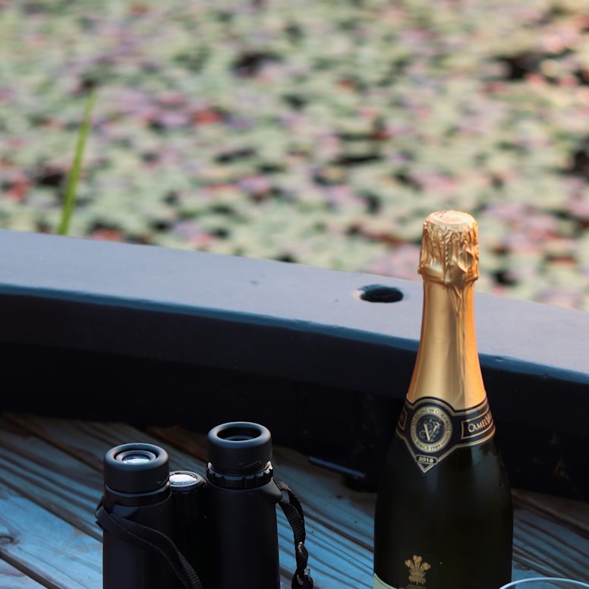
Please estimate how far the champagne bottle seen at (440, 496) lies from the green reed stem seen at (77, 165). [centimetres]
About 87.3 centimetres, straight-line.
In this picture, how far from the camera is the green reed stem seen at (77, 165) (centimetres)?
Looks like 204.5 centimetres.
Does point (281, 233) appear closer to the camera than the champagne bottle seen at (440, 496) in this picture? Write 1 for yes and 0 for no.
0
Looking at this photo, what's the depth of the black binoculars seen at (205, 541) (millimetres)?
The camera is 1341 millimetres from the black binoculars seen at (205, 541).
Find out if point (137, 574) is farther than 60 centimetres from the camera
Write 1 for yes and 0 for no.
1
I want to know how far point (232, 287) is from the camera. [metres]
Approximately 1.664 metres.
